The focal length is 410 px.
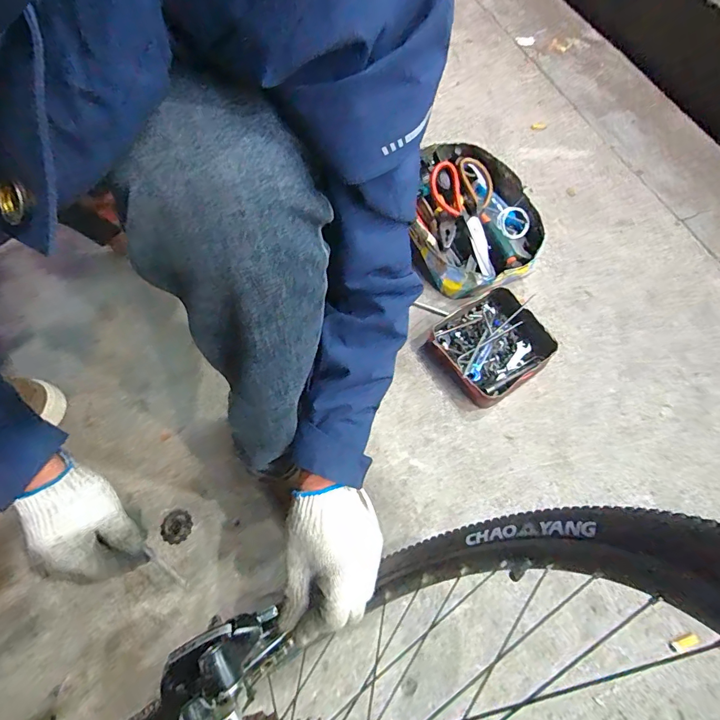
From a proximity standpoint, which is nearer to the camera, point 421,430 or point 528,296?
point 421,430

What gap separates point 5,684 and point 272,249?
2.346ft

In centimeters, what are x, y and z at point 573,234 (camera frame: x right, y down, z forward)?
(41.9, -24.7, 81.2)

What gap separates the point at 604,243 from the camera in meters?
0.795

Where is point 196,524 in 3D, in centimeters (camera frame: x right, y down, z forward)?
(-24.1, 24.2, 61.0)

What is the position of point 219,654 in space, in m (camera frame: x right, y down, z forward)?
(-0.092, 0.193, 0.271)

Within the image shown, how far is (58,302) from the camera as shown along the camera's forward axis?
74.5cm

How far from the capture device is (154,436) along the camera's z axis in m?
0.661

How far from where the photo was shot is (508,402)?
663 mm

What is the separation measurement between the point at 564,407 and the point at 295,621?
0.505 meters

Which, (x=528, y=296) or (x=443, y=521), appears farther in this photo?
(x=528, y=296)

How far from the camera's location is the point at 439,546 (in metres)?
0.483

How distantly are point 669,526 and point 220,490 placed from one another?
1.822 feet

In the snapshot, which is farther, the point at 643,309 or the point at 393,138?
the point at 643,309

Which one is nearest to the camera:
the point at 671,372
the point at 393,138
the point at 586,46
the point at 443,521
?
the point at 393,138

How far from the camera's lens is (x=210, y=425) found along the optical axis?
66.8 centimetres

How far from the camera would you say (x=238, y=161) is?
0.203 metres

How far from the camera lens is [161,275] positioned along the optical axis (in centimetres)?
25.7

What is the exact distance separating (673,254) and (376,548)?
76.9 centimetres

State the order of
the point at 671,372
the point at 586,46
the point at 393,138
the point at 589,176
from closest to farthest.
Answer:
the point at 393,138 < the point at 671,372 < the point at 589,176 < the point at 586,46

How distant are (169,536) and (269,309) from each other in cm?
48.4

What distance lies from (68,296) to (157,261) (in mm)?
658

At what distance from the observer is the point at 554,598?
1.847ft
